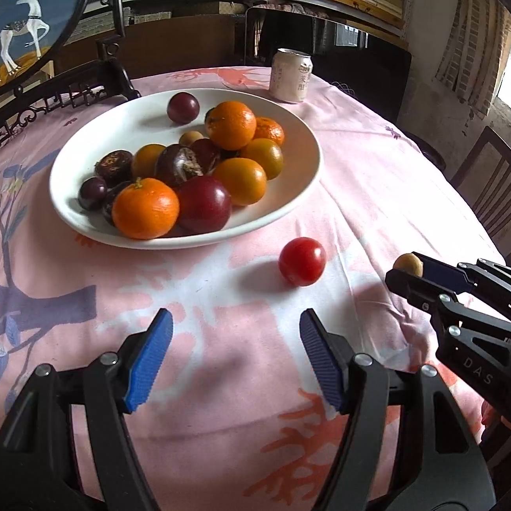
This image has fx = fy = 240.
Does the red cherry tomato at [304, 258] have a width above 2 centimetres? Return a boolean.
True
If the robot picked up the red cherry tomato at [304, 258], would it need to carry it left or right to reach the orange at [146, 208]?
Left.
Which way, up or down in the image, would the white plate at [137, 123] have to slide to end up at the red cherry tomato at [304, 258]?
Down.
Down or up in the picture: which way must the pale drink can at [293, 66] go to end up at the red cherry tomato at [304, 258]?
Down.
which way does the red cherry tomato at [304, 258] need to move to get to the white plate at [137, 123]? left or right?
Left.
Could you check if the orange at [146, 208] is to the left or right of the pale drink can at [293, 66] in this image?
Left.
